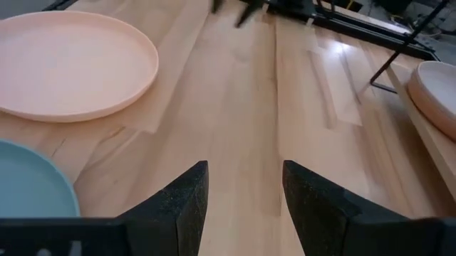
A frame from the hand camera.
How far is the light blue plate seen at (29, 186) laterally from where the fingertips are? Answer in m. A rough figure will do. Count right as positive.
-0.16

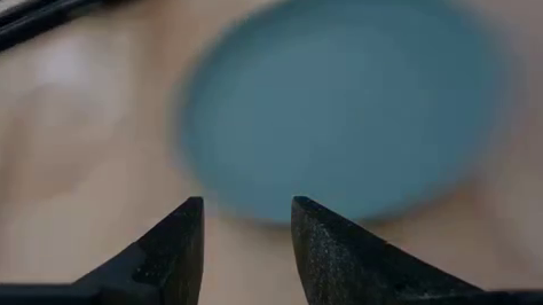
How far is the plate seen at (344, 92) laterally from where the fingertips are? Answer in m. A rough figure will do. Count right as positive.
0.07

